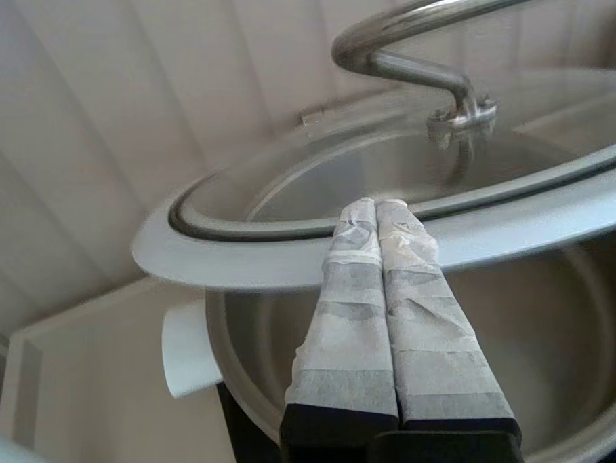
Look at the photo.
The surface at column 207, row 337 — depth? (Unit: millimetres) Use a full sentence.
Measured from the camera, the surface at column 207, row 337 is 324 mm away.
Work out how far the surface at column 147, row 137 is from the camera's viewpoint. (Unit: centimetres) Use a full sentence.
From the lens, the surface at column 147, row 137 is about 41.7 cm away.
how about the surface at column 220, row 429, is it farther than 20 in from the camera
No.
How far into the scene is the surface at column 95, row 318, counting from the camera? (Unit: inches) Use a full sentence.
The surface at column 95, row 318 sits 18.7 in from the camera.
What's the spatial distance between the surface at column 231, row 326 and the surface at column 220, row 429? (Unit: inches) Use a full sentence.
The distance of the surface at column 231, row 326 from the surface at column 220, row 429 is about 4.5 in.
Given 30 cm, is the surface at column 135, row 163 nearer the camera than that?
No.
